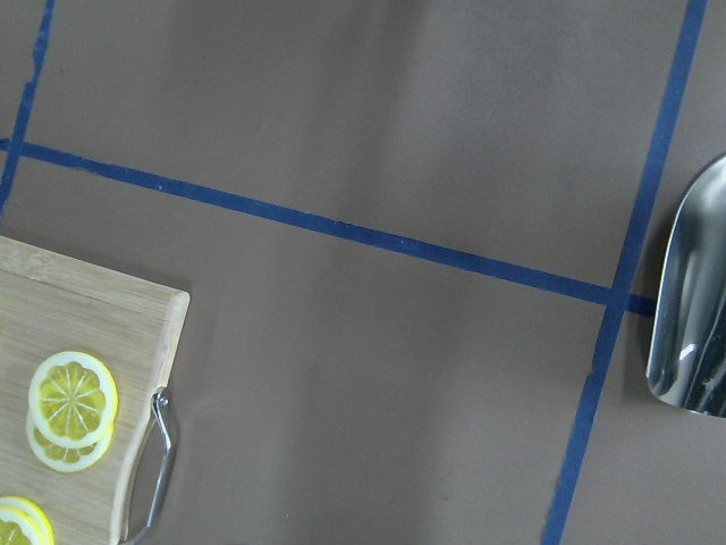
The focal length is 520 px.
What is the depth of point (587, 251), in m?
0.303
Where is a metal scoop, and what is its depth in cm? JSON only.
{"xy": [686, 360], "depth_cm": 28.6}
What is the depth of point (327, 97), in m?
0.328
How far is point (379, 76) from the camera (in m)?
0.323
